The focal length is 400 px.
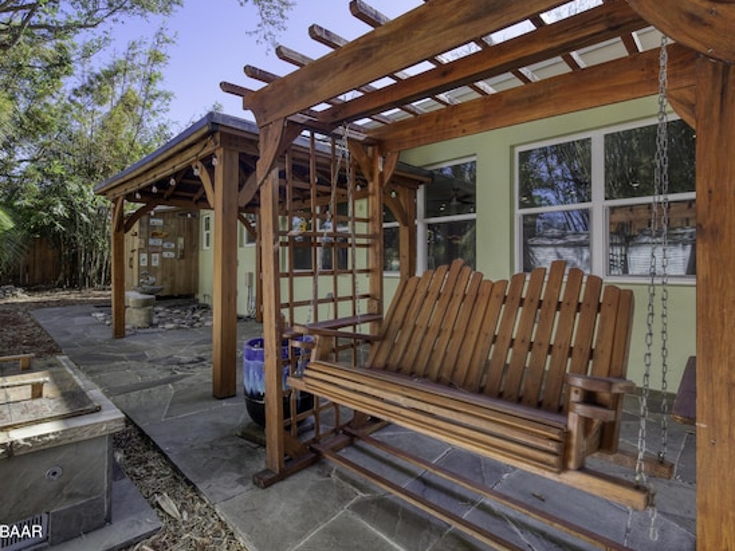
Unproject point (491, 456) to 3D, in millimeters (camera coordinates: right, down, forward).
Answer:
(437, 639, 1419)

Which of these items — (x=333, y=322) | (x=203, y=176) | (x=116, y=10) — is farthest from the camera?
(x=116, y=10)

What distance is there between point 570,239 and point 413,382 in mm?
3058

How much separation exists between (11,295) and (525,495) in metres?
13.3

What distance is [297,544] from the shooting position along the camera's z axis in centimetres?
176

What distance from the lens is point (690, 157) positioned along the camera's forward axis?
3.49 metres

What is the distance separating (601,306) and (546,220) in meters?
2.69

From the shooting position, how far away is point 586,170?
405cm

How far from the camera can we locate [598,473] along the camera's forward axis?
1.28 m

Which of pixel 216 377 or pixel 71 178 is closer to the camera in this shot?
pixel 216 377

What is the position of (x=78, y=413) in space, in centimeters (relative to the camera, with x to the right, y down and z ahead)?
(-130, 62, 178)

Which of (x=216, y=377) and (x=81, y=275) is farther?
(x=81, y=275)

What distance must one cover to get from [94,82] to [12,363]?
13315 mm

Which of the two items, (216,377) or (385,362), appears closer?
(385,362)

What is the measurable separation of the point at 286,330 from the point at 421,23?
1.71 m

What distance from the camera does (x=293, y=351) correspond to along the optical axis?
8.21 ft

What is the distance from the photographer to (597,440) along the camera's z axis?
1492 mm

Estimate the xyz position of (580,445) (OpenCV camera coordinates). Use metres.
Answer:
(0.69, 0.56, 1.31)

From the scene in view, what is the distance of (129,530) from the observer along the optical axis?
1.82 metres

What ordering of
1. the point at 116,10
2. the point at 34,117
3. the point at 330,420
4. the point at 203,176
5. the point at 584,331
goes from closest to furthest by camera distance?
1. the point at 584,331
2. the point at 330,420
3. the point at 203,176
4. the point at 116,10
5. the point at 34,117

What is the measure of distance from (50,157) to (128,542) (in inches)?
541

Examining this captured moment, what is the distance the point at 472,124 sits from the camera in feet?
7.89

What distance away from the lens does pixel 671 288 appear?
3.58 metres
